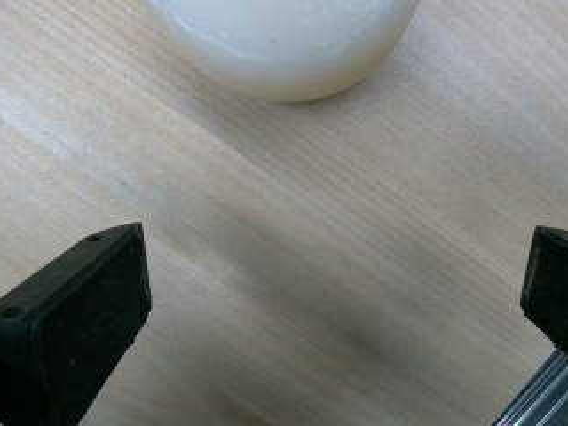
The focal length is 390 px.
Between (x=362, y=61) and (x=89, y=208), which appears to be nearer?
(x=362, y=61)

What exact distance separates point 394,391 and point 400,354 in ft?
0.049

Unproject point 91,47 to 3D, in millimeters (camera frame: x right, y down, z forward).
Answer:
(-56, -48, 113)

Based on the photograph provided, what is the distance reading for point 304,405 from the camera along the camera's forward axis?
136mm

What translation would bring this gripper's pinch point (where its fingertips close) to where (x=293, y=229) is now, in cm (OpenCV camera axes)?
(-1.1, -0.3, 1.1)

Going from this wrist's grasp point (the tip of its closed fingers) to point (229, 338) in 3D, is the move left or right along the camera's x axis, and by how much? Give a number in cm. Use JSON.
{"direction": "left", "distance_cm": 3.2}

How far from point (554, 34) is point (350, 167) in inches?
2.82

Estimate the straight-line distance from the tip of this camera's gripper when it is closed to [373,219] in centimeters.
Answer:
1.9

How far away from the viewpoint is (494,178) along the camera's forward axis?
11.9cm

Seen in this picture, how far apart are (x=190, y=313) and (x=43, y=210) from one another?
56mm

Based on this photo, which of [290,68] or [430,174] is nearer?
[290,68]

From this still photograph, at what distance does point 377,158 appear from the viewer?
11.8cm

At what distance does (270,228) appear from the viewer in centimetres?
12.3

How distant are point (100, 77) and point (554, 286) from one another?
0.129 metres

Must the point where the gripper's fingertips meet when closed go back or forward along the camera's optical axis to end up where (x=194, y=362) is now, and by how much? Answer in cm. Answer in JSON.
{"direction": "forward", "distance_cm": 2.1}

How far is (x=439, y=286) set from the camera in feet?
0.413

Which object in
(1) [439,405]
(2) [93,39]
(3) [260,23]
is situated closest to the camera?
(3) [260,23]

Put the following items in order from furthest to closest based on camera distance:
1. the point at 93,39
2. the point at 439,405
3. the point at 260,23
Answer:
the point at 439,405 → the point at 93,39 → the point at 260,23

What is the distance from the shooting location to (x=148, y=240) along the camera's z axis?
124mm

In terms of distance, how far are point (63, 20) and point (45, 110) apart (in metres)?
0.026

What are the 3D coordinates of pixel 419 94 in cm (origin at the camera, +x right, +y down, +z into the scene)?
(4.1, -3.6, 11.4)

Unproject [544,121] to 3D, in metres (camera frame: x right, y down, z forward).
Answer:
(0.080, -0.028, 0.115)

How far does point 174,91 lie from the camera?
0.115 m

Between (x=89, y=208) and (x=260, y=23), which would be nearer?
(x=260, y=23)

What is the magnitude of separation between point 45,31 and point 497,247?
0.153m

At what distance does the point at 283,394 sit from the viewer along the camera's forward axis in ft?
0.444

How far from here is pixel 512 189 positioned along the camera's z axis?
119 mm
